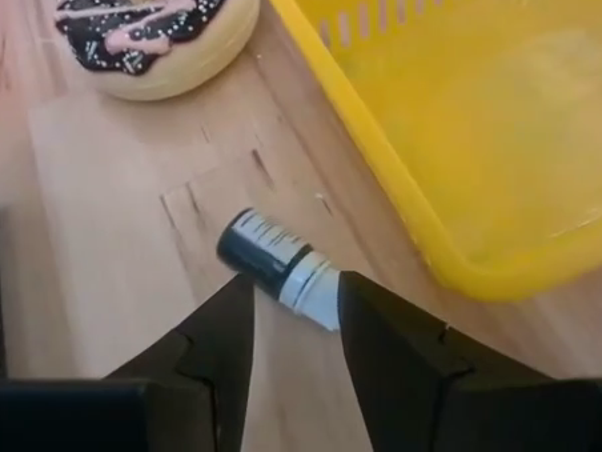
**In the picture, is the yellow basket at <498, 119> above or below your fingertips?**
Above.

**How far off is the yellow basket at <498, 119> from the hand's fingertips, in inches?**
About 3.5 in.

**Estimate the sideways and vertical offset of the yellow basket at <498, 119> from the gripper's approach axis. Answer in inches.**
2.6 in to the right / 1.5 in up.

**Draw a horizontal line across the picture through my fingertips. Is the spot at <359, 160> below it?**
No.

